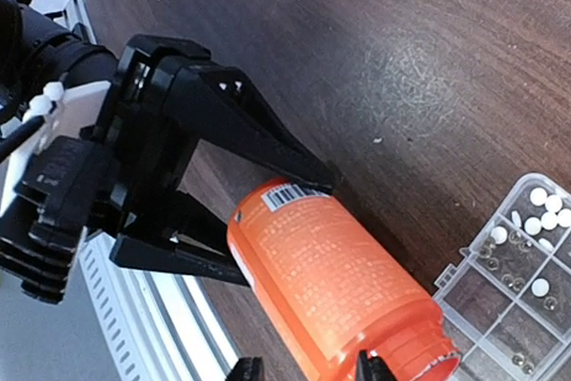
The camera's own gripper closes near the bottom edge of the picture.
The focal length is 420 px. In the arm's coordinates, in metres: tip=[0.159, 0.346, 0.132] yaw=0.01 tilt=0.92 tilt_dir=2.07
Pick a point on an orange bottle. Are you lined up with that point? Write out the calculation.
Orange bottle: at (339, 299)
Going straight down, the gripper lands at: (358, 360)
Offset right in the picture ≈ -0.008 m
Offset up in the picture ≈ 0.020 m
Picture right, in the arm's axes = (cos(yaw), sin(yaw)) = (cos(0.01), sin(0.01)) = (1.000, 0.010)
Picture up, in the arm's axes = (-sin(yaw), cos(yaw)) = (-0.010, 1.000)
Move = offset right × picture right + offset up × picture up = -0.008 × (1.000, 0.010) + 0.020 × (-0.010, 1.000) = (-0.008, 0.020) m
Target = tip + move = (0.159, 0.346) + (-0.008, 0.020) = (0.151, 0.366) m
Distance to move = √((-0.008)² + 0.020²) = 0.022 m
Lined up (within 0.02 m)? 0.022 ≥ 0.02, so no
